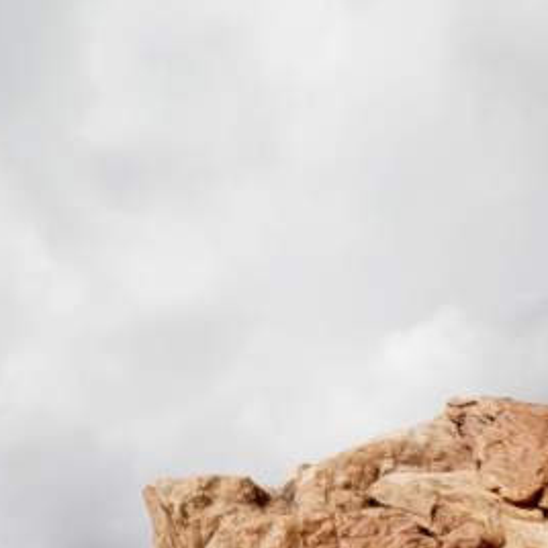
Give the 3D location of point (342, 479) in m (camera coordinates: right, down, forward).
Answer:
(7.16, 22.03, 65.03)

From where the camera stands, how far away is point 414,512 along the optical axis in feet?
184

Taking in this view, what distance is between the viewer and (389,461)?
66.6m

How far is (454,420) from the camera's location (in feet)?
248

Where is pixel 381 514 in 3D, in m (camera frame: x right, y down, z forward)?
(9.31, 21.26, 53.52)

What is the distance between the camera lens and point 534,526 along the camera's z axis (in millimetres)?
55995

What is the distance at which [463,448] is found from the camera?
72636 millimetres

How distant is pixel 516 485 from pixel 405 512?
35.5 ft

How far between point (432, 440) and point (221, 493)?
25.0m

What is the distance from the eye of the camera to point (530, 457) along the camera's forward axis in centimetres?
6092

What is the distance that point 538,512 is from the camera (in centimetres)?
5683

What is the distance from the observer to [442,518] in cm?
5694

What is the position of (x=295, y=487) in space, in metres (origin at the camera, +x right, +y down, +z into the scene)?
(2.35, 23.50, 66.64)

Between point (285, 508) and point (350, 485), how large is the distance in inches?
282

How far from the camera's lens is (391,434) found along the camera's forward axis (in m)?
74.9
